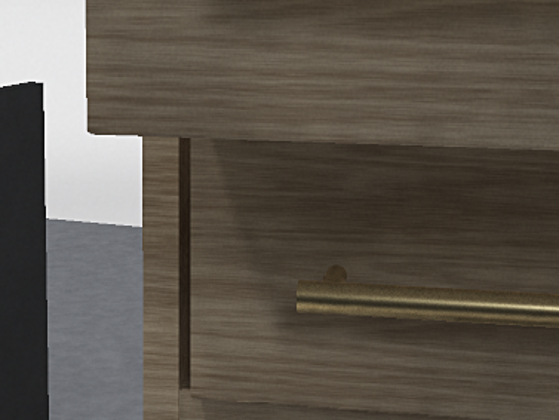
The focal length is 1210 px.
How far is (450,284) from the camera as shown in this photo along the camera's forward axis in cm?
44.1

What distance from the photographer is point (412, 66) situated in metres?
0.303

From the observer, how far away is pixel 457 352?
0.446 m

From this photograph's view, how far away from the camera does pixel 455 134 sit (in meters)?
0.305

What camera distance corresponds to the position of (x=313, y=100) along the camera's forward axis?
308 millimetres

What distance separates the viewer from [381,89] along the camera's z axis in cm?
30.5

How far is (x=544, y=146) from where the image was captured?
30.2cm

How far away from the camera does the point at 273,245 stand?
1.471ft

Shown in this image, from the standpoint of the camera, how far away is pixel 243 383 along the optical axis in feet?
1.512
